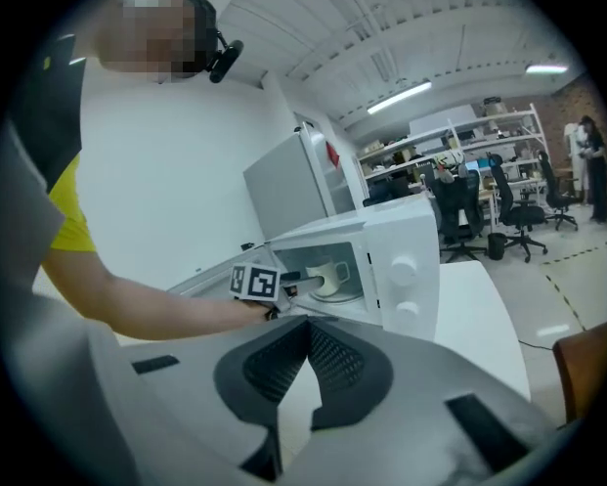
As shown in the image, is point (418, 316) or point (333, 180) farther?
point (333, 180)

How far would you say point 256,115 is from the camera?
117.7cm

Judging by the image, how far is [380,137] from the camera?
2990mm

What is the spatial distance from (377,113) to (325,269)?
12.414 feet

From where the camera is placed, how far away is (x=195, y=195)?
799 millimetres

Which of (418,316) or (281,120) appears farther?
(281,120)

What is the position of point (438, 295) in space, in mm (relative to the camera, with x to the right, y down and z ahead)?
(183, 72, 151)

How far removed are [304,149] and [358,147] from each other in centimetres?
345.9

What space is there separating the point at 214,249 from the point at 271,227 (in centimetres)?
39.3

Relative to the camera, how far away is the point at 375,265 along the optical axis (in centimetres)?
20.4

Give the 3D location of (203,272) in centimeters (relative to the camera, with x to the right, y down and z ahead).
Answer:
(-24.3, 7.1, 31.8)

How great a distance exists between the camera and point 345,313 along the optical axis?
1.118 ft

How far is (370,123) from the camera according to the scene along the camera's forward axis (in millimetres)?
2535

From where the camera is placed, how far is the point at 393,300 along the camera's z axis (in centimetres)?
19.8

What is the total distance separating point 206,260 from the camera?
81.3 centimetres

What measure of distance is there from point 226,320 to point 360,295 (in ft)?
1.06

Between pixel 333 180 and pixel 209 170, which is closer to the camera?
pixel 333 180

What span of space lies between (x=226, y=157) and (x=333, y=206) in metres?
0.91

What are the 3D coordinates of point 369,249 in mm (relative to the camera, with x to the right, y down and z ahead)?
(97, 10, 204)

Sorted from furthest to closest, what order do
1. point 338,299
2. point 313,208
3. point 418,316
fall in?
1. point 313,208
2. point 338,299
3. point 418,316

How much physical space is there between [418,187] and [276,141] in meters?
2.43

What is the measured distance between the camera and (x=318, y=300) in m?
0.42

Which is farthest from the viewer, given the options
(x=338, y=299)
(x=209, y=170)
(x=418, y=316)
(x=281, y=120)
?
(x=281, y=120)
